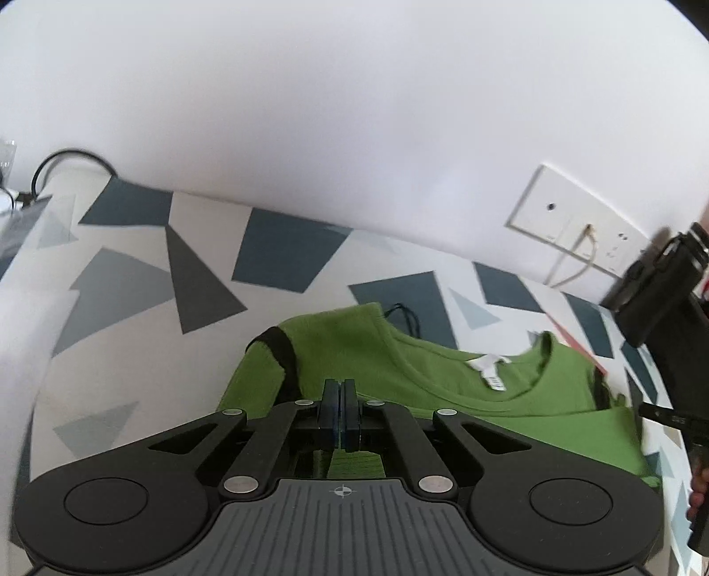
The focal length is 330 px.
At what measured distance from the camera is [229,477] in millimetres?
62

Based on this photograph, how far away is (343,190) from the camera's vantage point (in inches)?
13.43

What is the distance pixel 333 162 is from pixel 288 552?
0.335 m

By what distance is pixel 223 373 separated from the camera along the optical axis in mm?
209

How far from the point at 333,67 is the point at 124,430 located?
1.090 feet

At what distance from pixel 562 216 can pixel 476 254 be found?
0.440 ft

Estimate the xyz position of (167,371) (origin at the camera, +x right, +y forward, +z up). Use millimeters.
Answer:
(-114, 198, -42)

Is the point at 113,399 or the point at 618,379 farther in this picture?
the point at 618,379

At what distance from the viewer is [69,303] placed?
20.4cm

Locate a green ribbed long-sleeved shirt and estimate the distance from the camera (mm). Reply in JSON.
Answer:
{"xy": [443, 377], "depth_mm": 253}

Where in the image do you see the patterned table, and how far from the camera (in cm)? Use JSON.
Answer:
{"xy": [132, 283], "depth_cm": 23.5}

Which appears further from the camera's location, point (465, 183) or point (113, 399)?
point (465, 183)

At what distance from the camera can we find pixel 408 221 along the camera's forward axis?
1.212 feet

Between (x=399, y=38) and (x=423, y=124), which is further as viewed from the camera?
(x=423, y=124)

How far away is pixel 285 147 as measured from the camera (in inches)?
12.00

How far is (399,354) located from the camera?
24.4 cm

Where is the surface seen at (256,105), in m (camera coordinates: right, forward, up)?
(-0.079, 0.270, 0.197)

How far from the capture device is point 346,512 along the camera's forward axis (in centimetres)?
5.3

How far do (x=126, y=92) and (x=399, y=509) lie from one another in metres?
0.400
